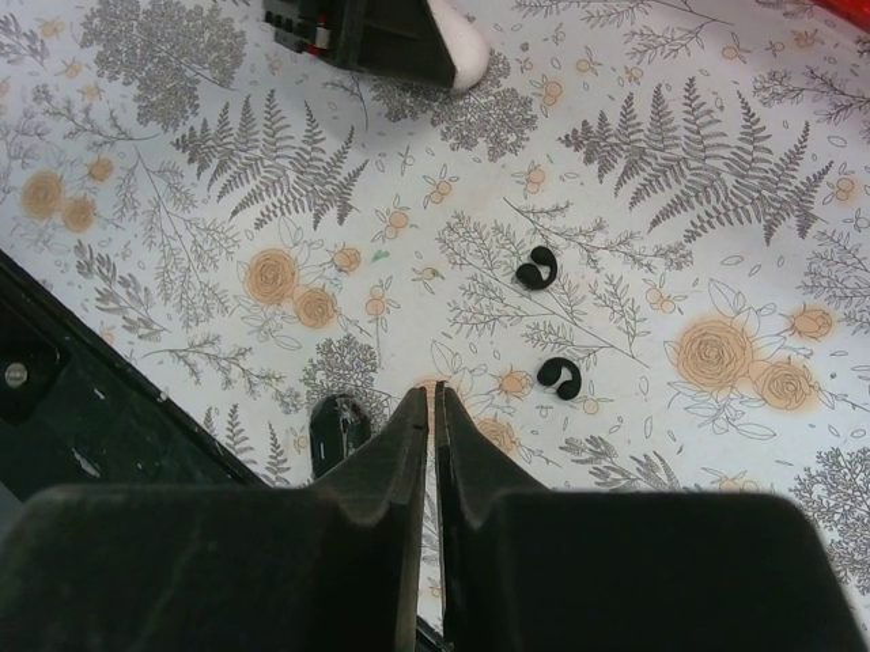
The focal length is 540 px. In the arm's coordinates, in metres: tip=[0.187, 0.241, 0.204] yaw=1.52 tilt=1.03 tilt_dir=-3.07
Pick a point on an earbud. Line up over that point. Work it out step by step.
Earbud: at (541, 257)
Where the gripper would land: (498, 404)
Error right in the picture ~ 0.029 m
Error up in the picture ~ 0.090 m
Picture right, in the arm's axes = (cos(yaw), sin(yaw)) = (cos(1.52), sin(1.52)) = (0.051, 0.999)
Picture up, in the arm's axes = (-sin(yaw), cos(yaw)) = (-0.999, 0.051)
Move = error right * picture right + error up * picture up = 0.029 * (0.051, 0.999) + 0.090 * (-0.999, 0.051) = (-0.088, 0.034) m
New position = tip + move = (0.187, 0.241) + (-0.088, 0.034) = (0.099, 0.275) m
Length of the move = sqrt((-0.088)**2 + 0.034**2) = 0.094 m
Lined up before the move (within 0.02 m)? 0.094 >= 0.02, so no
